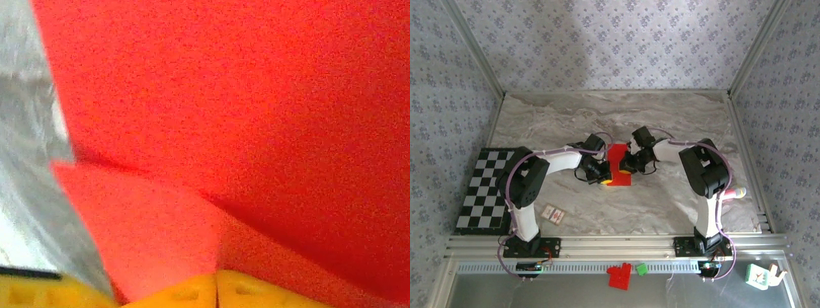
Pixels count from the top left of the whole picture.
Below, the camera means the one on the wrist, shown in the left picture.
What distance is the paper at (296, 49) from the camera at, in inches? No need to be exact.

Around 2 inches.

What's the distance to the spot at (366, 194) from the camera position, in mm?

About 59 millimetres from the camera.

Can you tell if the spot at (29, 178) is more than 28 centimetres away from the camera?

No

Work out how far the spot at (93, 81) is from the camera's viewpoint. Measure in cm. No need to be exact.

About 10 centimetres from the camera.

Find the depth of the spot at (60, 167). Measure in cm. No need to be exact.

Looks like 13 centimetres.

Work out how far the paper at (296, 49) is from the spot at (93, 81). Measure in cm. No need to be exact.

It comes to 6 centimetres.

